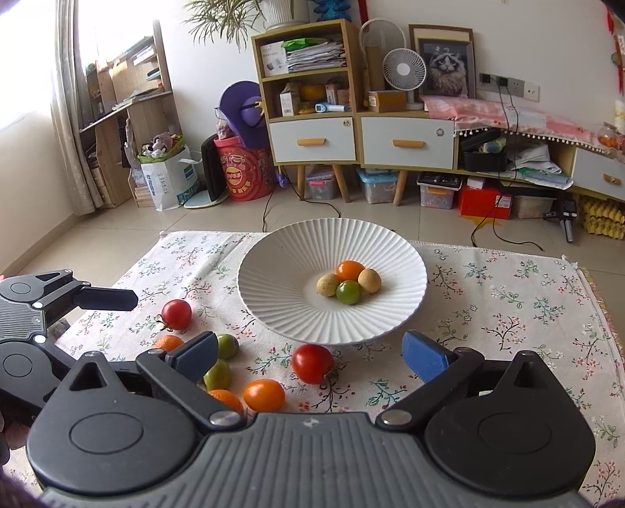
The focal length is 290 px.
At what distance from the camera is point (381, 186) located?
116.7 centimetres

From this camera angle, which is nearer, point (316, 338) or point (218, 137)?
point (316, 338)

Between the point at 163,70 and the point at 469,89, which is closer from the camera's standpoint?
the point at 469,89

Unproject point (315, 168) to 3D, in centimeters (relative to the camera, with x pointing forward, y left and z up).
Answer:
(126.6, -2.2, 43.9)

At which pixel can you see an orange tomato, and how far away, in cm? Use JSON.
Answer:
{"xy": [264, 395], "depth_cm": 21.9}

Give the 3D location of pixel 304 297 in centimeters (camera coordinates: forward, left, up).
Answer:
(33.1, 0.6, -3.6)

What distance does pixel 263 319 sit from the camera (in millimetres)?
262

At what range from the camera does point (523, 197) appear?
92.5 centimetres

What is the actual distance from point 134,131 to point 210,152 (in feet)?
1.934

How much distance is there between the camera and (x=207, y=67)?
4.053 feet

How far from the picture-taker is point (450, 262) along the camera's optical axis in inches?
14.03

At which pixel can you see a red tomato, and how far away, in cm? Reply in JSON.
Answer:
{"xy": [311, 363], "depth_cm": 23.9}

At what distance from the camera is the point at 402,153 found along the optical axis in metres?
1.013

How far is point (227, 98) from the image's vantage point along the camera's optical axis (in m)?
1.119

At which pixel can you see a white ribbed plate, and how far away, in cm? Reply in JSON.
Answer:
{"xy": [274, 265], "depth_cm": 34.9}

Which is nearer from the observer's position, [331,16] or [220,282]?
[220,282]

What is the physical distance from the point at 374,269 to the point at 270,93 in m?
1.051

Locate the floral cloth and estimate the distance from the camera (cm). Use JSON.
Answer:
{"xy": [507, 305], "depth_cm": 28.1}

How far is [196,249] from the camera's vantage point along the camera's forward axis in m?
0.478

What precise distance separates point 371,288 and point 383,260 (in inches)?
2.19

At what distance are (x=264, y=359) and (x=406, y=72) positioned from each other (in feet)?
3.725
